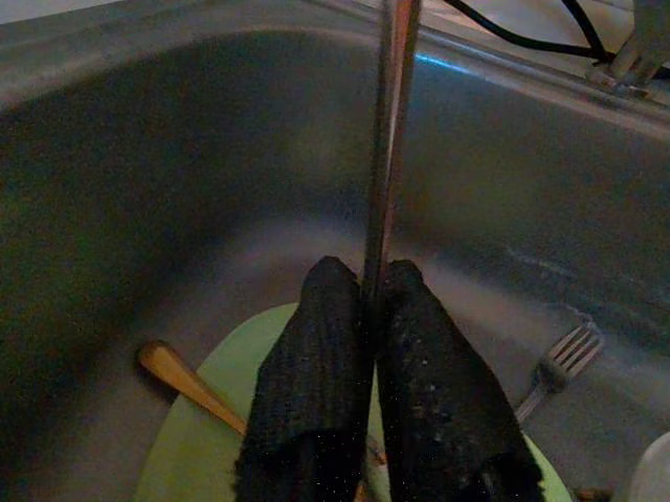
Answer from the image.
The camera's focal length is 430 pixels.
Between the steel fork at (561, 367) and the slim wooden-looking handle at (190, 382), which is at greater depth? The steel fork.
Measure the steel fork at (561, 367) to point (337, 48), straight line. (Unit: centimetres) About 28 cm.
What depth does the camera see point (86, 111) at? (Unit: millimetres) Point (86, 111) sits about 161 mm away.
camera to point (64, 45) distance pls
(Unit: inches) The camera is 6 in from point (64, 45).
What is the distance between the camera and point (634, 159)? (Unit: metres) Point (634, 159) sits about 0.25 m away.
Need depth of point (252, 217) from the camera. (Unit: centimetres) About 29 cm.
